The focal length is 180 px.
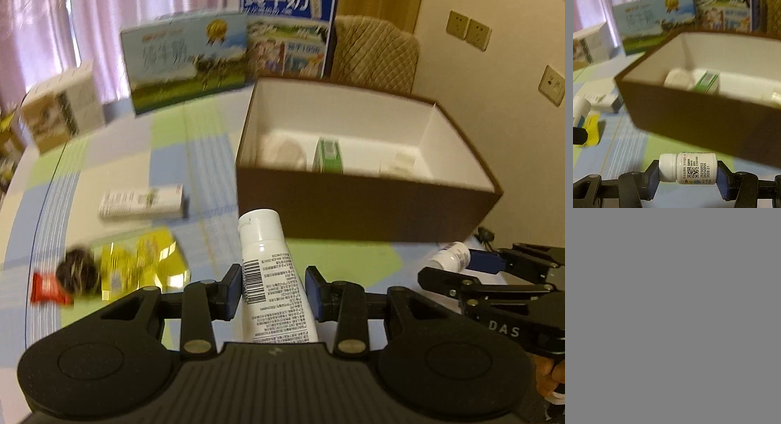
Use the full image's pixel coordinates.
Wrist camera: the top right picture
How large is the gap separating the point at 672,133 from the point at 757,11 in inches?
19.77

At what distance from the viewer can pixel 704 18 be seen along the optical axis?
25.14 inches

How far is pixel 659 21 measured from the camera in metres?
0.604

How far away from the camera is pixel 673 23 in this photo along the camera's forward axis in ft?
2.001

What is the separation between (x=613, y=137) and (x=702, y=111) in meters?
0.212

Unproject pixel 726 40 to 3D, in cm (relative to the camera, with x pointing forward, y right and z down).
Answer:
(41.1, 11.3, -15.1)

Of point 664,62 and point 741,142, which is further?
point 664,62

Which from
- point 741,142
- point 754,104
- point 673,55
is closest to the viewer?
point 754,104

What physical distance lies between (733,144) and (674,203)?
0.118m

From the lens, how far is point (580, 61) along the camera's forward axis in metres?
0.666

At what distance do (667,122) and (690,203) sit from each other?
130 mm

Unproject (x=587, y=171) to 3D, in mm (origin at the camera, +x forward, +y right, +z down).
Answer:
(304, -168, 120)

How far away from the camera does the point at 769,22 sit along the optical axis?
60.7cm

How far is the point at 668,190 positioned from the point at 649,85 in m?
0.155

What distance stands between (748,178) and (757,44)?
1.208ft

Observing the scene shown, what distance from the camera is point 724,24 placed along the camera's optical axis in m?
0.606

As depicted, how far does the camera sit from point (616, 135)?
366mm

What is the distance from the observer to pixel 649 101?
0.286m

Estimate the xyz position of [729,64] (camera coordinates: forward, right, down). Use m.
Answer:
(0.448, 0.130, -0.100)

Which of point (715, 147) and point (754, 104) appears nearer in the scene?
point (754, 104)

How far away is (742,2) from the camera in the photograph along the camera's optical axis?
20.30 inches

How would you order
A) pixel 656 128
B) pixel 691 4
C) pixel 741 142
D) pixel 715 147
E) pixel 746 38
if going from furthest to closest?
pixel 691 4, pixel 746 38, pixel 656 128, pixel 715 147, pixel 741 142
